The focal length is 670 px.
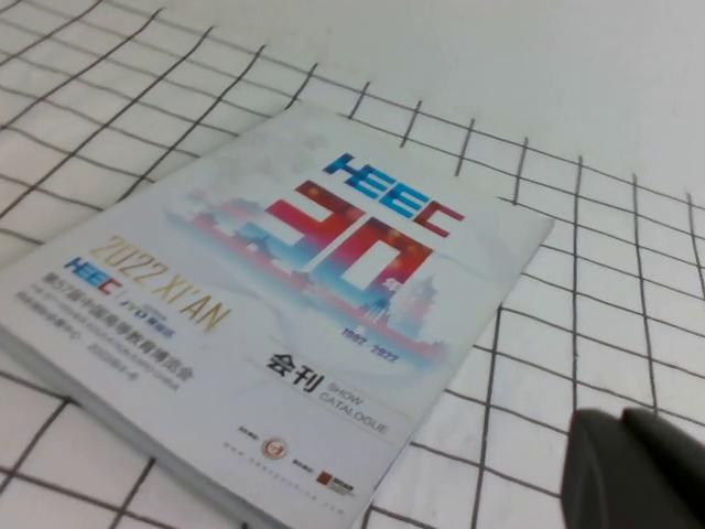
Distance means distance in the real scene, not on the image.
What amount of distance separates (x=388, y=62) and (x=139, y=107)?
0.699ft

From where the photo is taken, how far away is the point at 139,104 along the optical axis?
478 mm

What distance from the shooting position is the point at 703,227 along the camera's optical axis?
0.54 metres

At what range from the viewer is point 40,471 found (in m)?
0.28

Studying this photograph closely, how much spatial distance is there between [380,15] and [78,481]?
1.395ft

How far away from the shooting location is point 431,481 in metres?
0.32

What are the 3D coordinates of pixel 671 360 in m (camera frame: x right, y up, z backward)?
(0.198, -0.051, -0.417)

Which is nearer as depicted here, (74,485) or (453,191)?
(74,485)

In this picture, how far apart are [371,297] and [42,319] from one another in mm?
171

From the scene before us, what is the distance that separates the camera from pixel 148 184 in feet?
1.38

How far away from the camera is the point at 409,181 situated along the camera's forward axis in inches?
18.88

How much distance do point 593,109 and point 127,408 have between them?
43.2 centimetres

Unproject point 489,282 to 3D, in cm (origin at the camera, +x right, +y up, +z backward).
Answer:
(8.8, -0.2, -42.1)

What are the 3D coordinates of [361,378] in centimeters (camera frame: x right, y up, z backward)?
(0.6, -5.0, -33.8)

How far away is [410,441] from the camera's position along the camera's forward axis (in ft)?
1.07

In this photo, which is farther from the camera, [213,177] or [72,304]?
[213,177]

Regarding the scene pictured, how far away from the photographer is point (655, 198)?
0.55m

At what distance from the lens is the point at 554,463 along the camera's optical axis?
0.34 m

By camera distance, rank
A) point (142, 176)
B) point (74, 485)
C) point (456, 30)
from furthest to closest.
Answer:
point (456, 30)
point (142, 176)
point (74, 485)

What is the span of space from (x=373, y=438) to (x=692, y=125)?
15.41 inches

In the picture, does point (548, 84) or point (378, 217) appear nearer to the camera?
point (378, 217)

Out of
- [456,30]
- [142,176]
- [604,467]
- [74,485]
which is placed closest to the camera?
[604,467]

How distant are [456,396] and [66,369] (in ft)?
0.63
